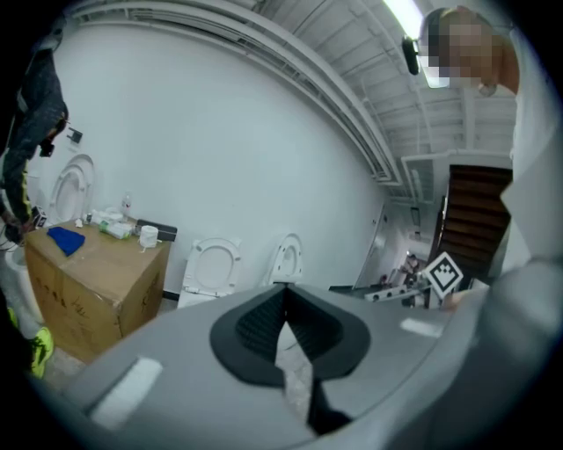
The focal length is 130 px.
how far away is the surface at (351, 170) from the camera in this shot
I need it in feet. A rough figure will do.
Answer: 6 ft.
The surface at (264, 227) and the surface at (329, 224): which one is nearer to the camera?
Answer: The surface at (264, 227).
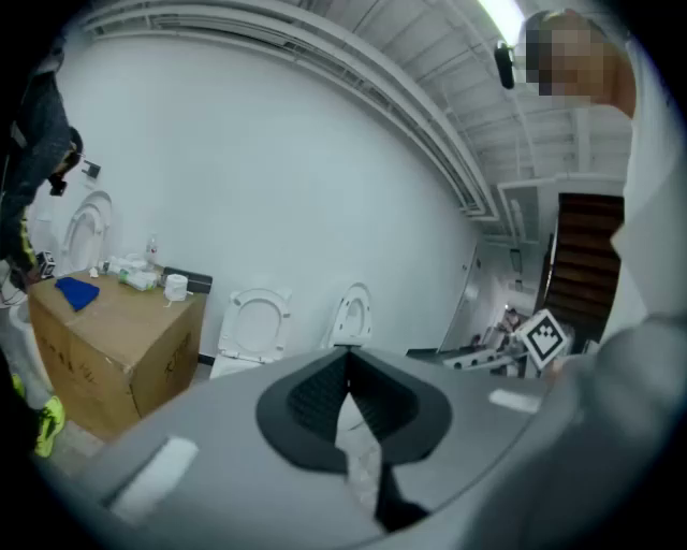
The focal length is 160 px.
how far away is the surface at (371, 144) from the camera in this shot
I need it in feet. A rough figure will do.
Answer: 4 ft.
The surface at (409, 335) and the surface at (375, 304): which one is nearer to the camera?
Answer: The surface at (375, 304).
